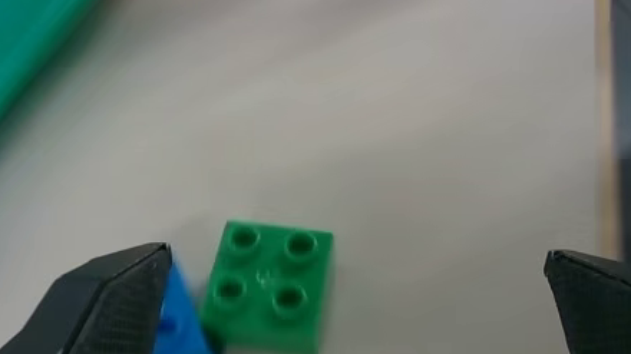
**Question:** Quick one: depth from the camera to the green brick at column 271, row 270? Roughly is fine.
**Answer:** around 6 inches

